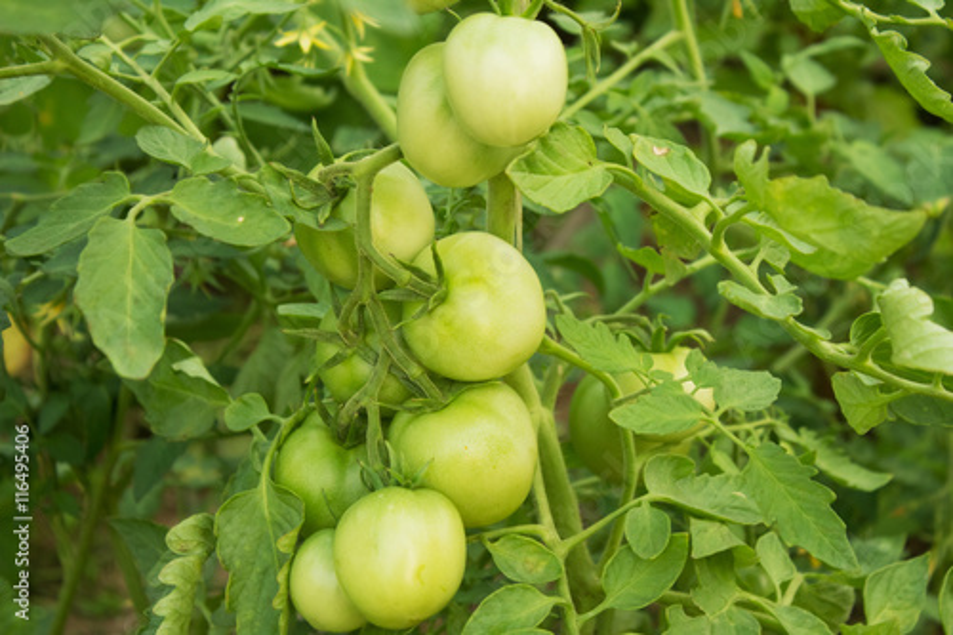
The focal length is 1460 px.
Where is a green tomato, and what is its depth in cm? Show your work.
Pixel: (608, 433)
Opposite edges: (574, 449), (690, 382)
Span in the image = √((690 - 574)² + (449 - 382)²) = 134 px
Actual span ≈ 7.1 cm
Depth = focal length × actual span / span in the image = 1460 × 7.1 / 134 = 77.4 cm
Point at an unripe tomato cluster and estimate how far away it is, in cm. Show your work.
Pixel: (441, 334)
Opposite edges: (372, 620), (492, 20)
Span in the image = √((492 - 372)² + (620 - 20)²) = 612 px
Actual span ≈ 26.4 cm
Depth = focal length × actual span / span in the image = 1460 × 26.4 / 612 = 63.0 cm
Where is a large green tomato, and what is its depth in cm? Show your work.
Pixel: (473, 450)
Opposite edges: (397, 416), (532, 479)
Span in the image = √((532 - 397)² + (479 - 416)²) = 149 px
Actual span ≈ 6.6 cm
Depth = focal length × actual span / span in the image = 1460 × 6.6 / 149 = 64.7 cm
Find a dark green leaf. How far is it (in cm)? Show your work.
Pixel: (126, 294)
Opposite edges: (119, 222), (132, 378)
Span in the image = √((132 - 119)² + (378 - 222)²) = 157 px
Actual span ≈ 6.4 cm
Depth = focal length × actual span / span in the image = 1460 × 6.4 / 157 = 59.5 cm
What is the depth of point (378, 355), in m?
0.66
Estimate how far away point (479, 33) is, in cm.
57.7
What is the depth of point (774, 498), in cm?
64.1
